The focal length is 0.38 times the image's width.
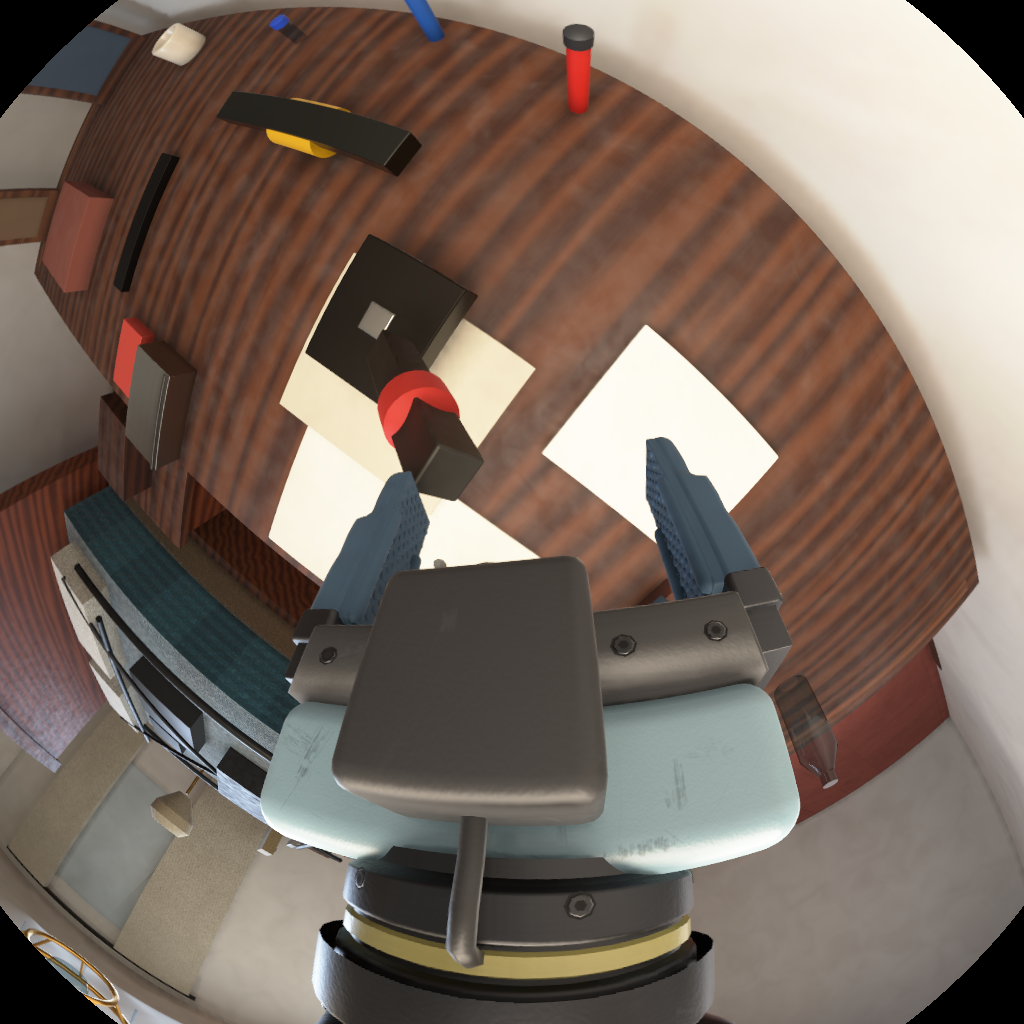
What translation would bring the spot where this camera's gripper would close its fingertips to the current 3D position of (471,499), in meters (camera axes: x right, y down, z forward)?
(-0.056, -0.003, 0.311)

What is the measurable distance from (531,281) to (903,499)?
606 millimetres

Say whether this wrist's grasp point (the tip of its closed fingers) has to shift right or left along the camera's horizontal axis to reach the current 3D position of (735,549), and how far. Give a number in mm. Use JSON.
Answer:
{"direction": "right", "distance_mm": 50}

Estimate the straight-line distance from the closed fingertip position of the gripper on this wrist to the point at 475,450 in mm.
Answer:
40

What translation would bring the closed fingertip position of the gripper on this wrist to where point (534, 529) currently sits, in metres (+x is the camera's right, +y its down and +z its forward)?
(0.020, 0.033, 0.316)

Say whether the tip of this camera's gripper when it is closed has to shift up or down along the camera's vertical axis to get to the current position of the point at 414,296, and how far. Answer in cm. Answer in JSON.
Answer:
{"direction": "up", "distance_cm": 18.4}

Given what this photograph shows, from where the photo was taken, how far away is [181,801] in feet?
4.902

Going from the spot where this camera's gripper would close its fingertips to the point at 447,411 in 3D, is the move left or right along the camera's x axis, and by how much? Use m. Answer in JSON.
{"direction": "left", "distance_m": 0.042}

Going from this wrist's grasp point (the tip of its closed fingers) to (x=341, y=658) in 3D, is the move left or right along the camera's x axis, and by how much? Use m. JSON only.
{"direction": "left", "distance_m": 0.044}

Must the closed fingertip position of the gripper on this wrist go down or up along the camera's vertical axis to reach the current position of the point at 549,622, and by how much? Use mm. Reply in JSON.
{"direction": "down", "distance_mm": 26}

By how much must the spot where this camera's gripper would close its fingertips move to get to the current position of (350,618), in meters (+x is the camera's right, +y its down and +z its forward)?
(-0.052, 0.041, -0.059)

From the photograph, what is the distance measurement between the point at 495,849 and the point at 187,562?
5.359 ft

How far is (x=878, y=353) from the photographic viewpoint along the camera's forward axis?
30.7cm

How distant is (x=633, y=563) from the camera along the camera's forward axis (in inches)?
18.66

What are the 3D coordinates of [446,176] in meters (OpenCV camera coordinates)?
(-0.072, -0.369, 0.312)

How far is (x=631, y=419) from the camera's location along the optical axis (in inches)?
15.40

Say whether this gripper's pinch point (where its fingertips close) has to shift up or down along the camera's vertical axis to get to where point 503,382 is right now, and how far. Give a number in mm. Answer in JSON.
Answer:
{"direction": "up", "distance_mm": 127}

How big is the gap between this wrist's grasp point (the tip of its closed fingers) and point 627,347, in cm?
27.9

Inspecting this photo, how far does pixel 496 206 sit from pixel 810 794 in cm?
424.5

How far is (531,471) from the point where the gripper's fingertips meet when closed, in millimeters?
288
